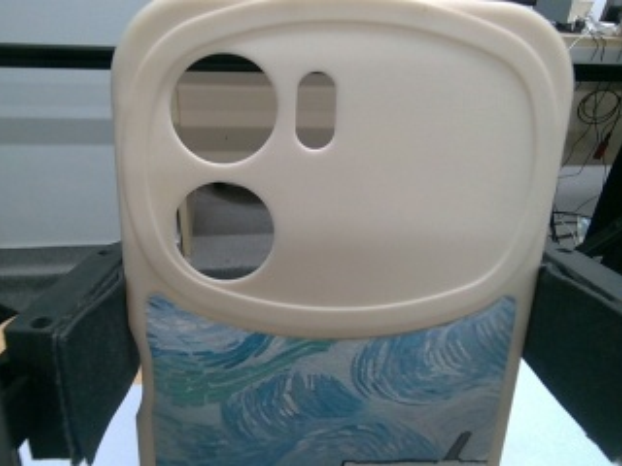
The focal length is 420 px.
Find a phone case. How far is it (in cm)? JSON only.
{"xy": [339, 253], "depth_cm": 7.4}
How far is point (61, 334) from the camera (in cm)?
6.2
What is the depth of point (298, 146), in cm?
6.8
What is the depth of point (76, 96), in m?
1.121
